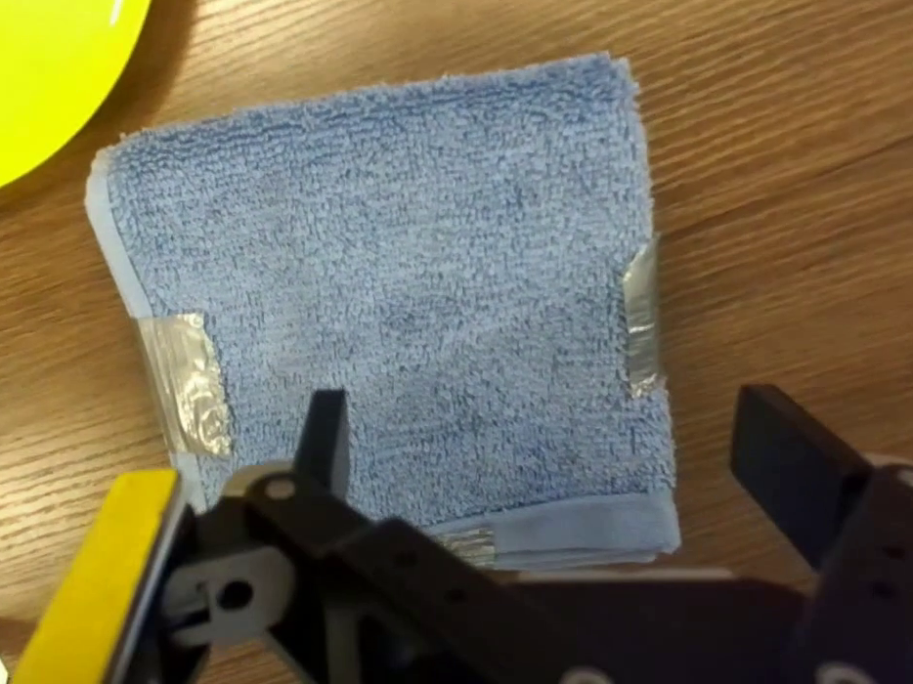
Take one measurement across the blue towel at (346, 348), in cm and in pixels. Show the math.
Actual size ≈ 16.7 cm
Edge pixels: (153, 377), (655, 303)
Size in the image = √((655 − 153)² + (377 − 303)²) = 507 px
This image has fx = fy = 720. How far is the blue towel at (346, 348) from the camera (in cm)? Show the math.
Distance from the camera = focal length × actual size / size in the image = 720 × 16.7 / 507 = 23.7 cm
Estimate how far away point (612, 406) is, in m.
0.238
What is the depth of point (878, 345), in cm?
25.5
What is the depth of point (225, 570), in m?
0.109
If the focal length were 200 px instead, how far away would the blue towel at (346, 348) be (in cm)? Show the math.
Distance from the camera = focal length × actual size / size in the image = 200 × 16.7 / 507 = 6.6 cm
